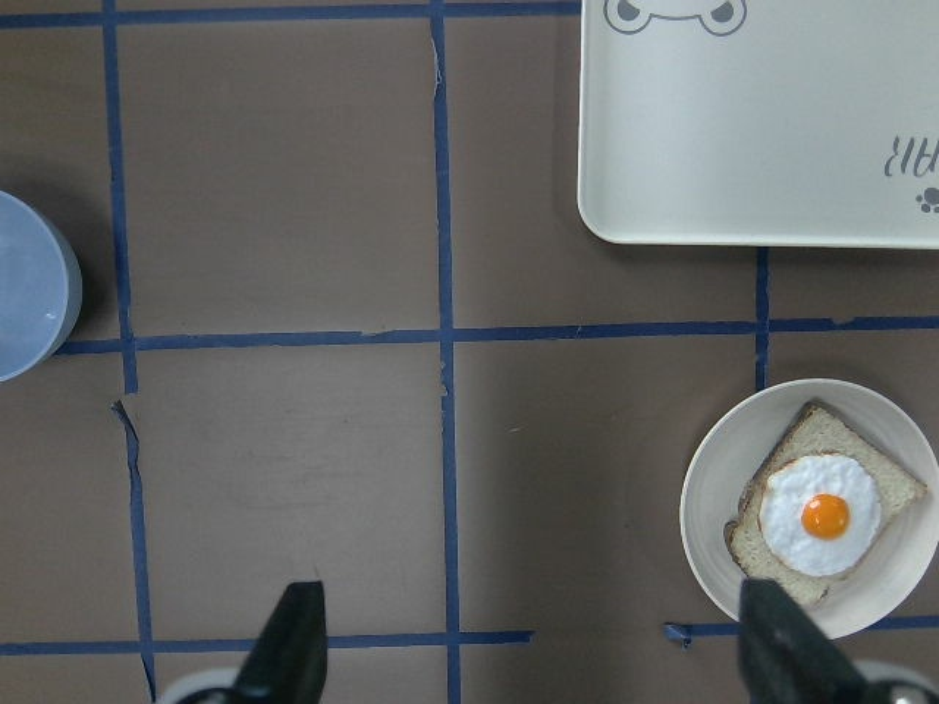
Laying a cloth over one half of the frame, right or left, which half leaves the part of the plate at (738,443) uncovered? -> Left.
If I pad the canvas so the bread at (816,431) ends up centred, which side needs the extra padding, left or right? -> Right.
